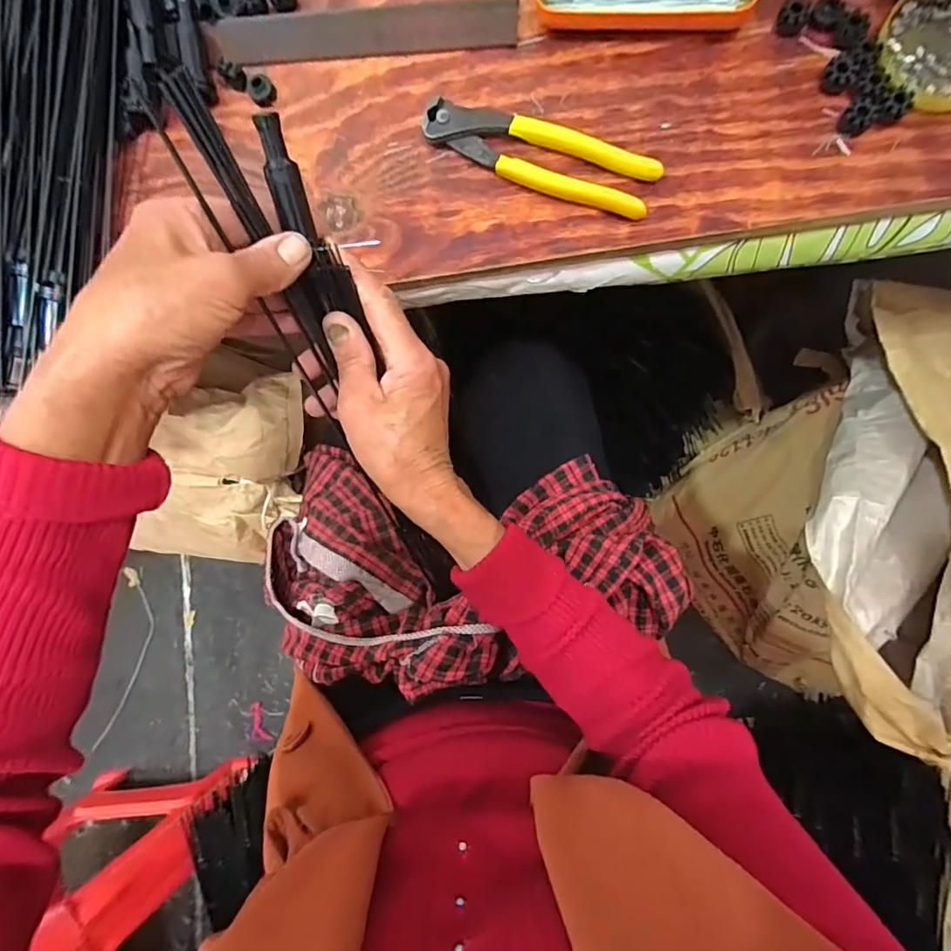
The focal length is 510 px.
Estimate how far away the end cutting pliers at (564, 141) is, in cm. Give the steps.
Opposite edges: (424, 111), (656, 181)
Actual span across the view ≈ 16.6 cm
Span in pixels = √((656 - 424)² + (181 - 111)²) = 242 px
Distance from the camera = focal length · actual span / span in pixels = 510 · 16.6 / 242 = 35.0 cm
